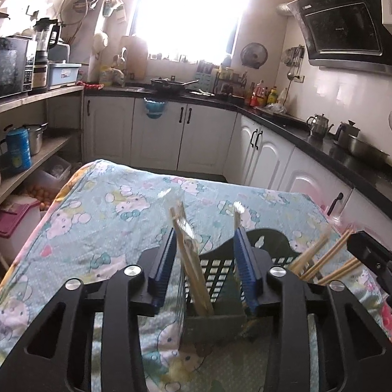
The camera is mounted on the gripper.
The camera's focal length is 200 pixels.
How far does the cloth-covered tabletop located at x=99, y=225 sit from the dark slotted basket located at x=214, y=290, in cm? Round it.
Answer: 27 cm
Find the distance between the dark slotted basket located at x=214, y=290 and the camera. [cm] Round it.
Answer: 26 cm
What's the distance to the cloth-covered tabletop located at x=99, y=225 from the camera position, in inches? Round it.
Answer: 15 in
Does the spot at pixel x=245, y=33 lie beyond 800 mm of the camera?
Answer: Yes
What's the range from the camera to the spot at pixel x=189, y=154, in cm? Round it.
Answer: 168 cm
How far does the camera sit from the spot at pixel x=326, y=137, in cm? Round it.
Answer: 107 cm
